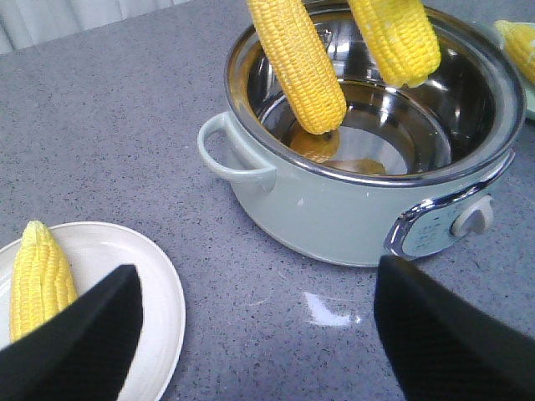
L/R of the pot w.r.t. gripper: right
the white plate at (x=95, y=246) lateral side vs the fingertips: left
tool-frame planar gripper move to the corn cob at (x=292, y=45): right by 0.033 m, up by 0.050 m
the white plate at (x=95, y=246) forward offset from the jaw tips along the tool axis: 0.235 m
